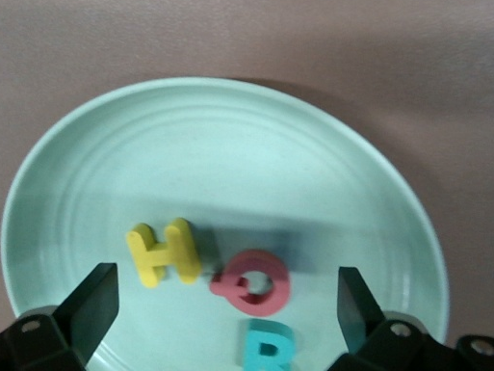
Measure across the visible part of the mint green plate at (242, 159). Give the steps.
Actual size ≈ 18.2 cm
Opposite edges: (3, 224), (429, 224)
Size in the image = 429 − 3 = 426 px
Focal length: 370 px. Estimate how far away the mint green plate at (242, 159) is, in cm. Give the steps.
Depth = focal length × actual size ÷ size in the image = 370 × 18.2 ÷ 426 = 15.8 cm
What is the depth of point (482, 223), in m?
0.166
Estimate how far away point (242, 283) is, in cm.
17.9
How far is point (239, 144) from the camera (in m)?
0.165
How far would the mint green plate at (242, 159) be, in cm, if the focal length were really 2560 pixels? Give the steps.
Depth = focal length × actual size ÷ size in the image = 2560 × 18.2 ÷ 426 = 109.4 cm
